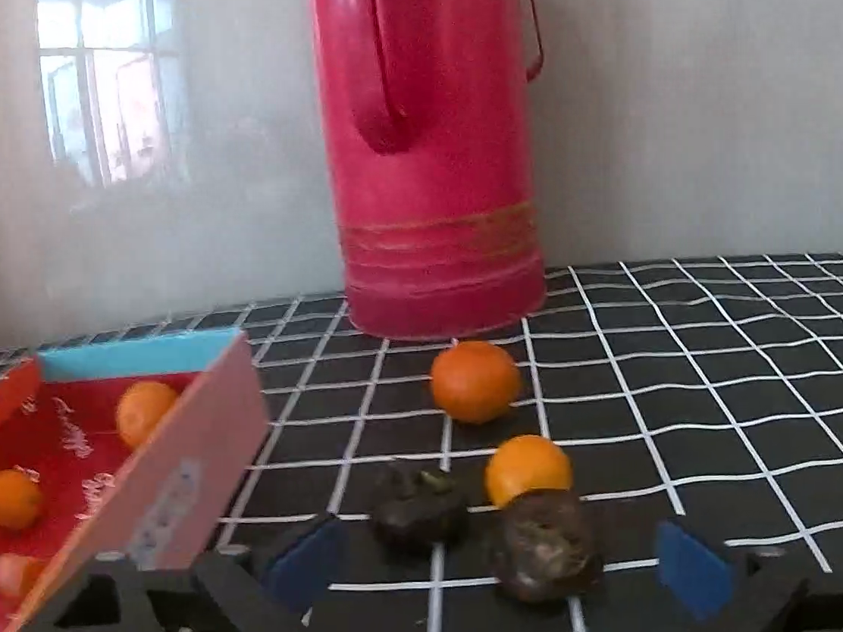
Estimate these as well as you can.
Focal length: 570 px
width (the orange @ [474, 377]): 4 centimetres
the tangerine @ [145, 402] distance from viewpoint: 25 centimetres
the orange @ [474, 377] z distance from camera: 26 centimetres
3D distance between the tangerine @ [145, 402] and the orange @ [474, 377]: 17 centimetres
